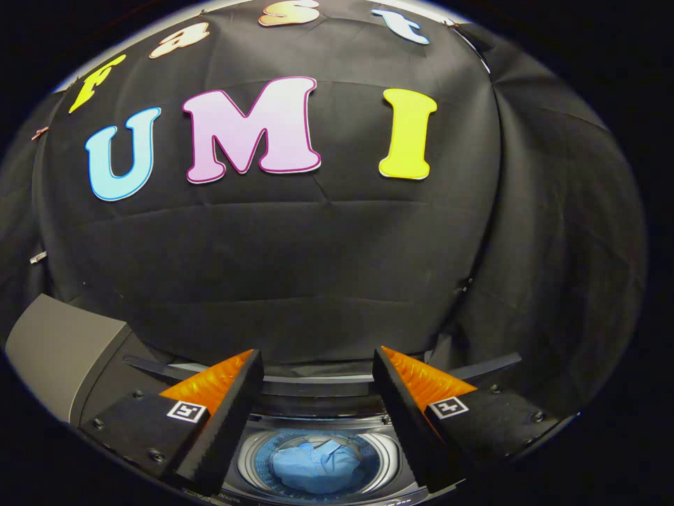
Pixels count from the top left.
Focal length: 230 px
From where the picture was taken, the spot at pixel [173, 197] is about 51.3 centimetres away.
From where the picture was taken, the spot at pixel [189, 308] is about 69.5 centimetres away.
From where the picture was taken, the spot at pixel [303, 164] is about 54.4 centimetres away.
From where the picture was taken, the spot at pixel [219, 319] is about 73.7 centimetres away.
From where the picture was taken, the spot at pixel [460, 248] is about 73.4 centimetres away.
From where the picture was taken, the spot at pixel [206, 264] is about 63.2 centimetres away.
